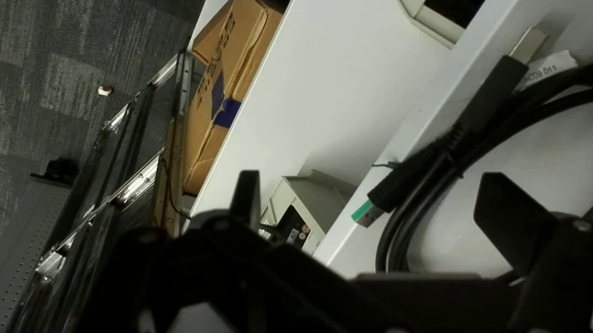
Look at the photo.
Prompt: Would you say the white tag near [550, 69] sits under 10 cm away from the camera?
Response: No.

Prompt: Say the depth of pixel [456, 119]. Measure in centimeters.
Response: Depth: 17.8 cm.

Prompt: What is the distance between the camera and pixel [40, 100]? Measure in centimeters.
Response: I'd say 166.4 cm.

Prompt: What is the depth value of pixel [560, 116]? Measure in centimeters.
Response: Approximately 21.1 cm.

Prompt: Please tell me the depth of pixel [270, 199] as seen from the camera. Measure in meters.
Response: I'd say 0.570 m.

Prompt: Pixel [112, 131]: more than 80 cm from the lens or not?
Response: Yes.

